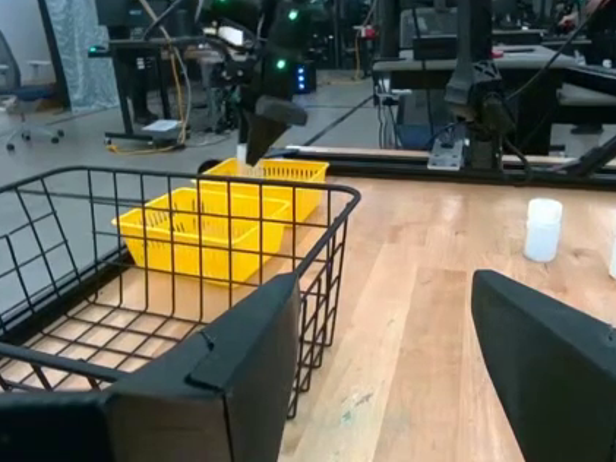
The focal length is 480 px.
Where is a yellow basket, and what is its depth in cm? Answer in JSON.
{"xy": [166, 263], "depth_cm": 48.3}
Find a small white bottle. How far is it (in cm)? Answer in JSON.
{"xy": [546, 211], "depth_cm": 50.1}
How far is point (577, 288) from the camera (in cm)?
46.1
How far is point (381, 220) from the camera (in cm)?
62.6
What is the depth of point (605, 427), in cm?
6.2
